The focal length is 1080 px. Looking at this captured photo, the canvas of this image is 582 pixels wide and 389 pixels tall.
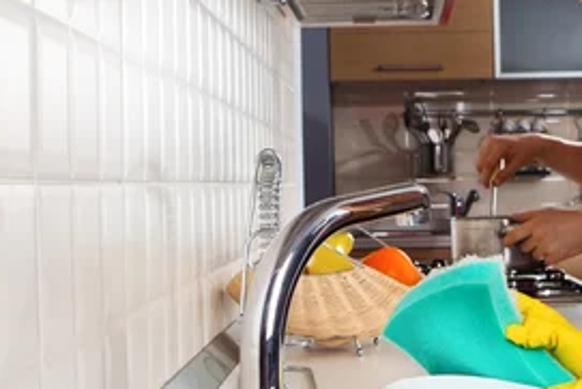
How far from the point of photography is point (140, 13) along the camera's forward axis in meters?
1.12

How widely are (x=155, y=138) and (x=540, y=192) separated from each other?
3428 mm

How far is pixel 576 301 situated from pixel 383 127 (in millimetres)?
2495

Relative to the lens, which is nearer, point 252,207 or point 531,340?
point 531,340

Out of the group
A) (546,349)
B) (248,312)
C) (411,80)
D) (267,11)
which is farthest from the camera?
(411,80)

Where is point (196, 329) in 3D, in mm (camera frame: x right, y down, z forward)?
(-119, 173, 1411)

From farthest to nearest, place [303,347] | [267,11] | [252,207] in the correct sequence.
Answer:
[267,11] → [252,207] → [303,347]

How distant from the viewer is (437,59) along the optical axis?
4.16 meters

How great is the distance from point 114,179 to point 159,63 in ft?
0.83

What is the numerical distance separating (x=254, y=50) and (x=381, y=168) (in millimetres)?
2512

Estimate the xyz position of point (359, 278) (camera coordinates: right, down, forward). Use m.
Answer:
(0.10, 0.12, 1.56)

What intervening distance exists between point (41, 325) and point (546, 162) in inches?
88.8

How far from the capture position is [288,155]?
288 centimetres

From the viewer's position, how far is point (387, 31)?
423 cm

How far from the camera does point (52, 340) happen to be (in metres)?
0.80

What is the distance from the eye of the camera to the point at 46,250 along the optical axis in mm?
786

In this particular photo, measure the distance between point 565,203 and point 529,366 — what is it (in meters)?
3.35

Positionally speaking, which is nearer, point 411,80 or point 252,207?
point 252,207

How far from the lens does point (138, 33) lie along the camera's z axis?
111cm

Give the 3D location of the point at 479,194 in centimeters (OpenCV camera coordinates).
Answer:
(78, 0, 438)

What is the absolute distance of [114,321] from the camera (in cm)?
99

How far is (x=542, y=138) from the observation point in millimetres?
2788

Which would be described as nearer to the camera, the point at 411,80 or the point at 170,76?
the point at 170,76
